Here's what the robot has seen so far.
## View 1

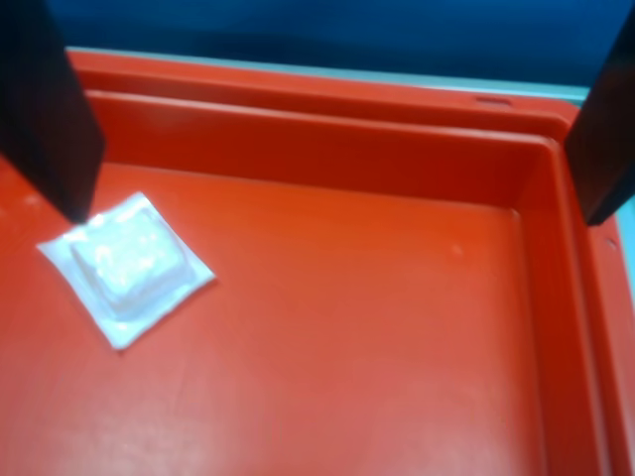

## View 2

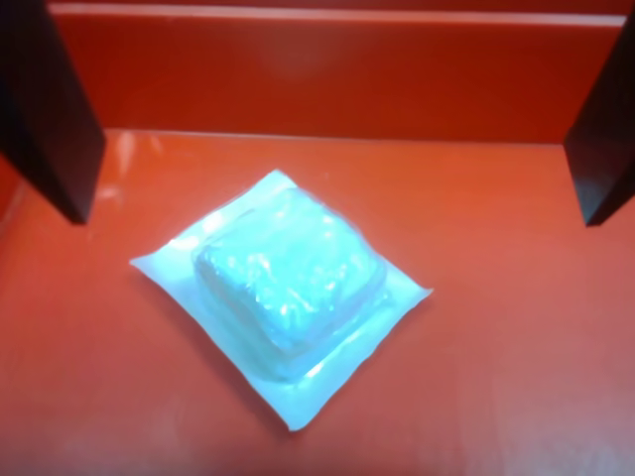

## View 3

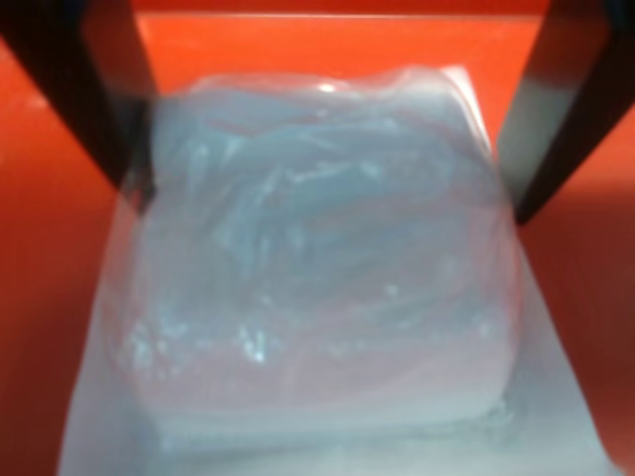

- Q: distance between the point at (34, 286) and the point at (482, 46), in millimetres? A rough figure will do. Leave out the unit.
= 109
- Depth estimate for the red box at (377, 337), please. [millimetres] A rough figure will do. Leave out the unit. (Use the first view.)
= 348
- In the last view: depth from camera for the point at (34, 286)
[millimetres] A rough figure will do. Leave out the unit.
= 110
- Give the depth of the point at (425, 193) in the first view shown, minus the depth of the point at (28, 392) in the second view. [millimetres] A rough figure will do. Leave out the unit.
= 202
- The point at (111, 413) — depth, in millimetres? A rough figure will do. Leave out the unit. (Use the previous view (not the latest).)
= 197
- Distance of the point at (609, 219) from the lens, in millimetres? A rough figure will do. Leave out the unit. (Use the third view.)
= 107
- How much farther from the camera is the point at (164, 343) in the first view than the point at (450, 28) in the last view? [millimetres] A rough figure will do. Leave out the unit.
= 192
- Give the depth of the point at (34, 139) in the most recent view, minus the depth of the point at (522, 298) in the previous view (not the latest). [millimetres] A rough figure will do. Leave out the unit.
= -83
